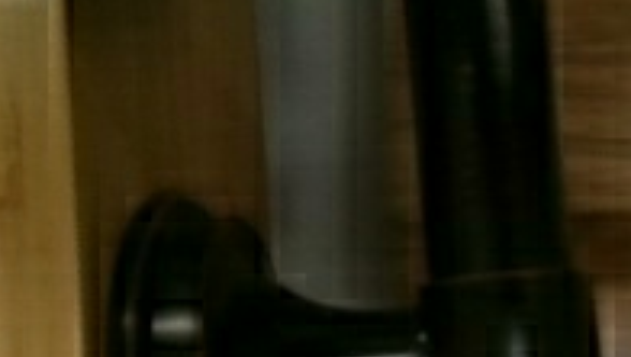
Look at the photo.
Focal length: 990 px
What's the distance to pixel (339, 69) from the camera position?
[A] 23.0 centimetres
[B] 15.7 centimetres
[A]
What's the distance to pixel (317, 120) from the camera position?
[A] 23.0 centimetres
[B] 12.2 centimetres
[A]
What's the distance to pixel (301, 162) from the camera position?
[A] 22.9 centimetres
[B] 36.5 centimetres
[A]
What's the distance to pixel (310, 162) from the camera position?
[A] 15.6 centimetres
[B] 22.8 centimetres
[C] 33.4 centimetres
[B]
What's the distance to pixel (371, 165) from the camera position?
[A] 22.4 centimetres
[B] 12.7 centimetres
[A]
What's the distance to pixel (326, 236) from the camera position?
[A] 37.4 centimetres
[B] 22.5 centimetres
[B]
